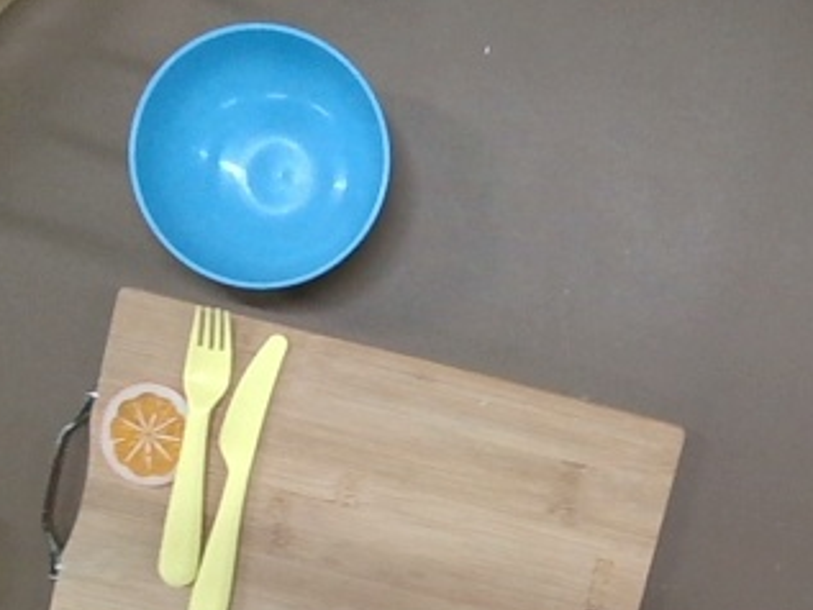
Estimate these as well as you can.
### open gripper how much for the orange at (142,426)?
4.4 centimetres

### Not the length, the width: how wide is the blue bowl at (262,142)?
13.3 centimetres

